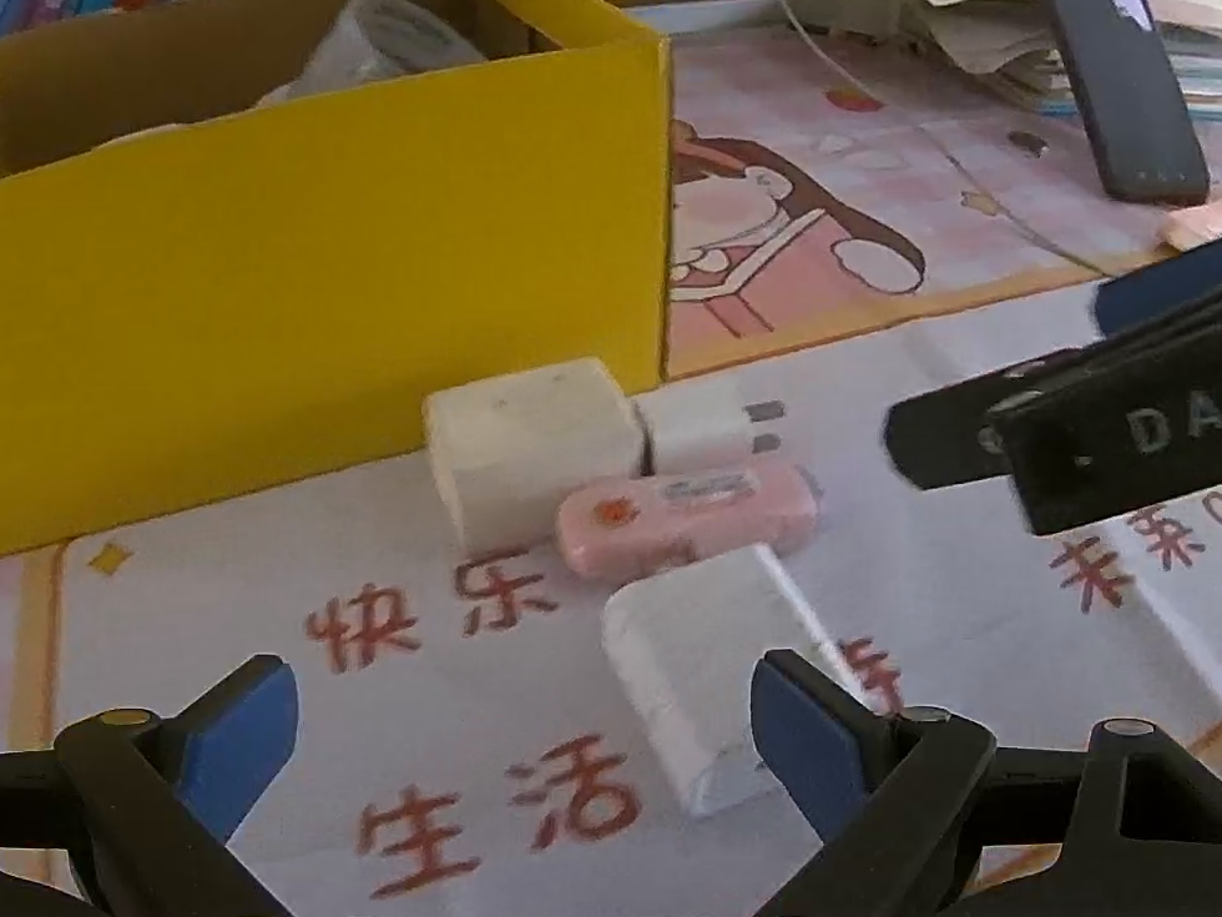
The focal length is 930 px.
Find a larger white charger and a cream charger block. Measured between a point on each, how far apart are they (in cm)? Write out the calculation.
Larger white charger: pixel (706, 683), depth ≈ 19.0 cm
Cream charger block: pixel (531, 446), depth ≈ 24.7 cm
Gap across the image ≈ 6.2 cm
Depth gap = 24.7 - 19.0 = 5.7 cm
Distance = sqrt(gap across the image^2 + depth gap^2) = sqrt(6.2^2 + 5.7^2) = 8.4 cm
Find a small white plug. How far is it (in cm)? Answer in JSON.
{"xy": [706, 429], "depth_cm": 25.0}
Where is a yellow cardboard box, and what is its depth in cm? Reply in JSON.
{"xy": [276, 321], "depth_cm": 24.2}
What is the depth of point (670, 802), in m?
0.195
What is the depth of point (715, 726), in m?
0.183
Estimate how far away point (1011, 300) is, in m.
0.336
